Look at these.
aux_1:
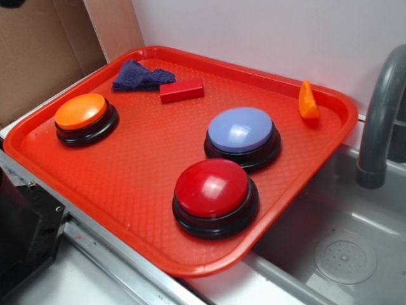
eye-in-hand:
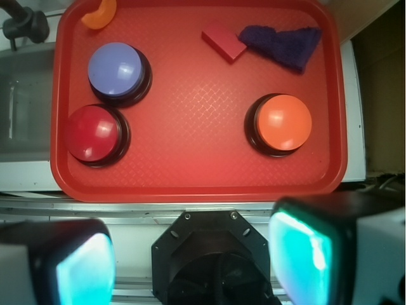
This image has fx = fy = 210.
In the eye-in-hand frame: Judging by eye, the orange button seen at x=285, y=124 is 262 mm from the camera.
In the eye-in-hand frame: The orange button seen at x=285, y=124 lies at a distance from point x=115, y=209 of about 251 mm.
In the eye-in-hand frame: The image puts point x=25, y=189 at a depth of 284 mm.
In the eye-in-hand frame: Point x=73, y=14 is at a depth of 286 mm.
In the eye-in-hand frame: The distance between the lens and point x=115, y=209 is 284 mm.
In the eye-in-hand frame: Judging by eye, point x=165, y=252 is 260 mm from the camera.
